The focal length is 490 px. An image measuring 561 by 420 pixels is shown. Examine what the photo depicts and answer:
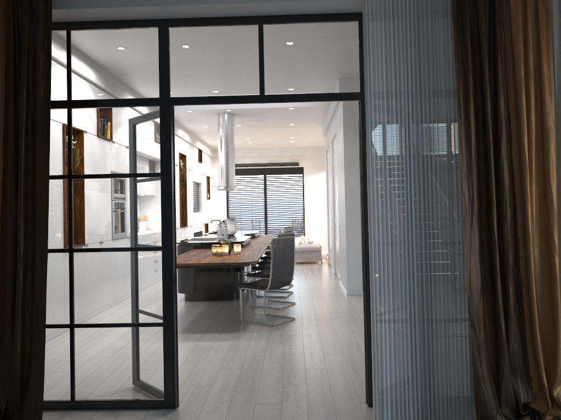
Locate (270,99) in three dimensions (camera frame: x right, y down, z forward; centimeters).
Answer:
(-7, -67, 335)

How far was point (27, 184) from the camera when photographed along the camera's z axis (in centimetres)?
306

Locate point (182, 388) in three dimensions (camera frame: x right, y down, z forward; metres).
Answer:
(-0.75, 1.46, 3.71)

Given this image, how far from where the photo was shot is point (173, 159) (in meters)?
3.37

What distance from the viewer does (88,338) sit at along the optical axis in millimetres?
3364

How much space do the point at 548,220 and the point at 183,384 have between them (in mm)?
2858

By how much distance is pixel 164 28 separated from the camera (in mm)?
3384

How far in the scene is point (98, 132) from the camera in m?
3.39

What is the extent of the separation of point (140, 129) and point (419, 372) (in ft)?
8.05

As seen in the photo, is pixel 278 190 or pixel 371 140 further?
pixel 278 190

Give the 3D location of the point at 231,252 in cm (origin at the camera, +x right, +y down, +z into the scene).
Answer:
(-64, 73, 633)

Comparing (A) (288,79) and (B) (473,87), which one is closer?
(B) (473,87)

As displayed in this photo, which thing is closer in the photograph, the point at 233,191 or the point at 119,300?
the point at 119,300

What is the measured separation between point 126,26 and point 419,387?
309 centimetres

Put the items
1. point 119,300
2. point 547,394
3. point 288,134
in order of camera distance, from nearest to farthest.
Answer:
1. point 547,394
2. point 119,300
3. point 288,134

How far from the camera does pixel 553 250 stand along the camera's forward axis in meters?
2.93

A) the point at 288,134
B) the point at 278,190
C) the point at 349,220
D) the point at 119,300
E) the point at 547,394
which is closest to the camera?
the point at 547,394

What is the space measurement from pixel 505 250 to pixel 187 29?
255 cm

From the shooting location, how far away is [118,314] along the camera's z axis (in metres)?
3.36

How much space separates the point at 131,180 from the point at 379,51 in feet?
6.15

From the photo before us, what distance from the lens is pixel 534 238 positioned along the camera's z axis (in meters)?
2.98

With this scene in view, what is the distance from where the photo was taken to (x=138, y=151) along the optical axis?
3383mm

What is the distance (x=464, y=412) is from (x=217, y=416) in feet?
5.16
